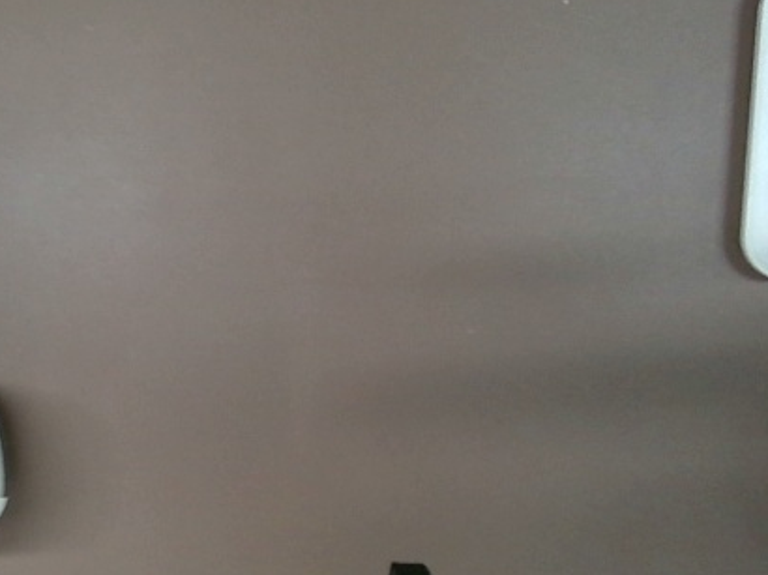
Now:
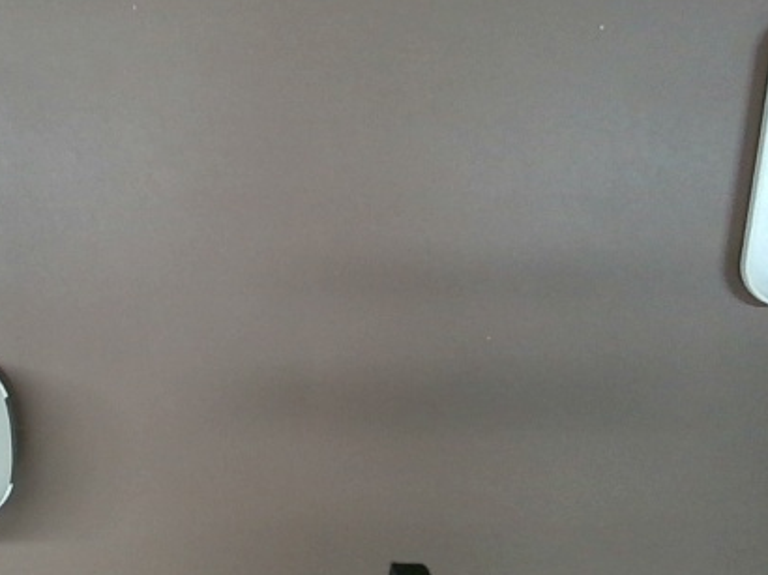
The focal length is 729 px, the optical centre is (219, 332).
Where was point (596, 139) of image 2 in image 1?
[570, 118]
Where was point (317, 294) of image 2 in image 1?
[290, 297]
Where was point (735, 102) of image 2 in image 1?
[720, 67]
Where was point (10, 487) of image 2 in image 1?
[1, 501]
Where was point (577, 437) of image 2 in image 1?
[575, 429]
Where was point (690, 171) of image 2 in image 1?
[676, 143]
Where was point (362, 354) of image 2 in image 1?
[340, 355]
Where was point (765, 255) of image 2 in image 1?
[766, 226]
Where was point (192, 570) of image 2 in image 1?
out of view
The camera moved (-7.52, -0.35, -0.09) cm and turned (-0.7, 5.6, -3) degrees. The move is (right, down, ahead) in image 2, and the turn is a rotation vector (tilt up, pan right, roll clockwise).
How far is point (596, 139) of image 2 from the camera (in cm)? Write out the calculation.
Match in image 1: (570, 118)
Lens distortion: small
With the camera's turn undone = (570, 118) rotated by (0.7, -5.6, 3) degrees = (497, 134)
Shift in x = 497 - 596 = -99 px
Pixels from centre = 497 - 219 = 278 px
Depth = (focal length * move right - pixels from centre * move ahead) / shift = (729 * (-7.52) - 278 * (-0.09)) / (-99) = (-5482.08 - (-25.02)) / (-99) = -5457.06 / (-99) = 55.1 cm
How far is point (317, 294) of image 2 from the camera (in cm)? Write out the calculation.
Match in image 1: (290, 297)
Lens distortion: small
With the camera's turn undone = (290, 297) rotated by (0.7, -5.6, 3) degrees = (221, 290)
Shift in x = 221 - 317 = -96 px
Pixels from centre = 221 - 219 = 2 px
Depth = (focal length * move right - pixels from centre * move ahead) / shift = (729 * (-7.52) - 2 * (-0.09)) / (-96) = (-5482.08 - (-0.18)) / (-96) = -5481.9 / (-96) = 57.1 cm
